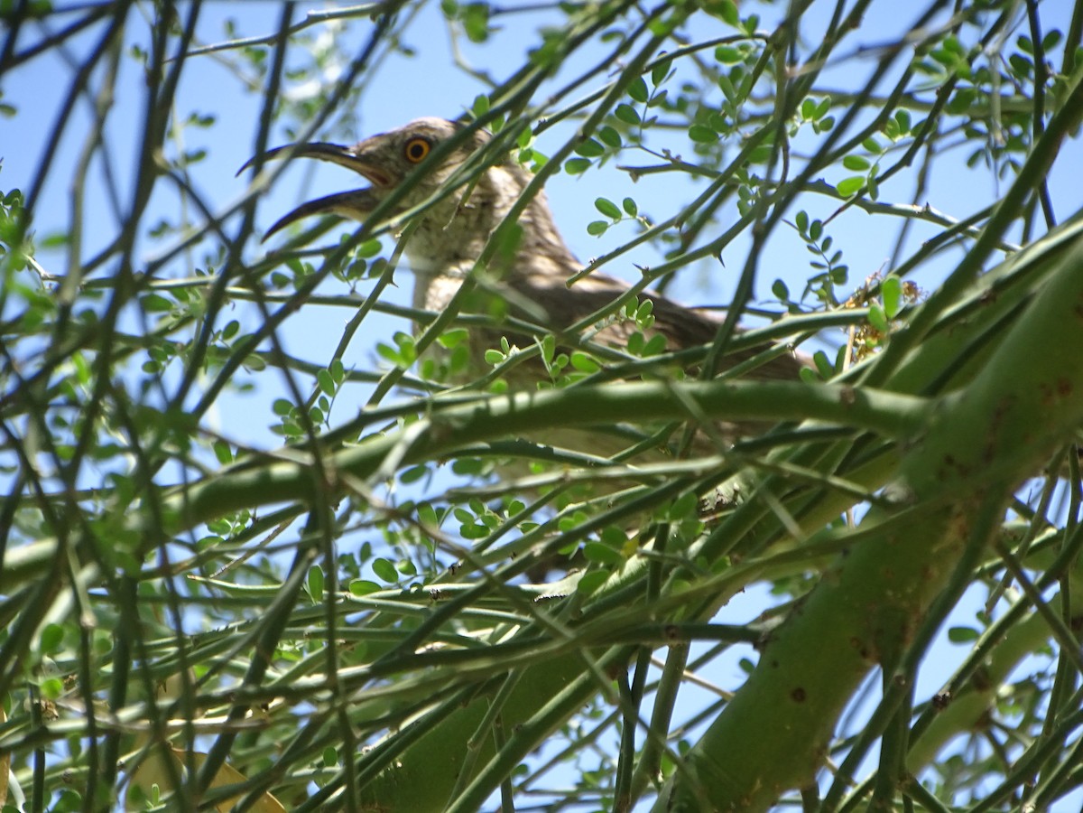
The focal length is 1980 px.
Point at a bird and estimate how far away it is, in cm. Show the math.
Position in the image: (467, 234)
Endpoints: (277, 147), (792, 378)
Apparent span = sqrt((792 - 277)**2 + (378 - 147)**2) = 564 px
True span ~ 12.5 cm
Distance = focal length * true span / apparent span = 1980 * 12.5 / 564 = 43.9 cm
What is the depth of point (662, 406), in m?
0.228
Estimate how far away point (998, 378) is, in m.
0.239
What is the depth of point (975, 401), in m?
0.239
